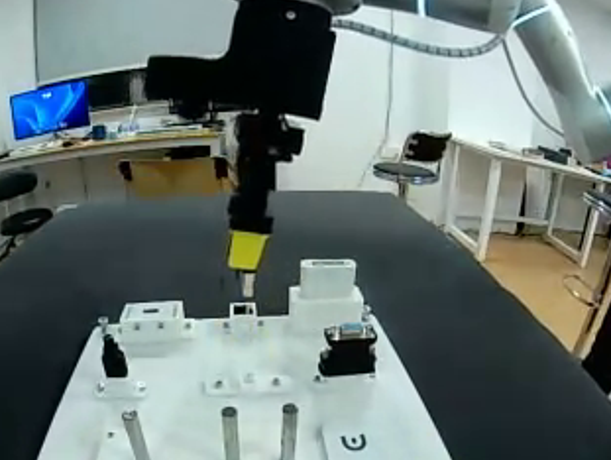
Prompt: What's the camera's distance to pixel x=499, y=264? (in centimeters) Just the number.
Response: 272

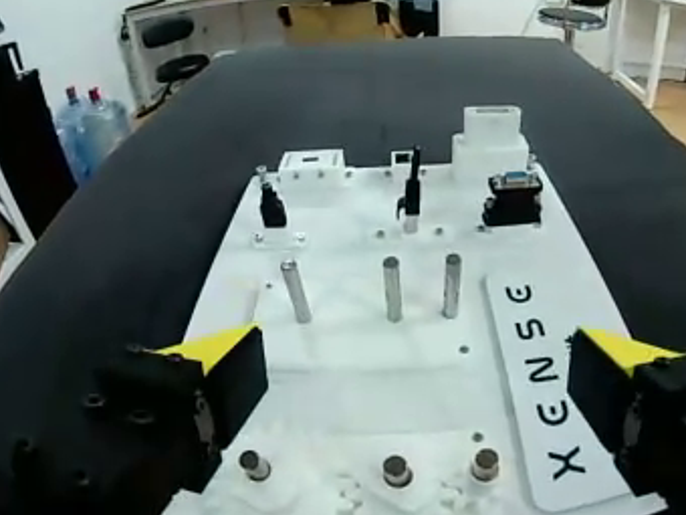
Prompt: What's the camera's distance to pixel x=676, y=285? (in centimeters) Just the number.
Response: 21

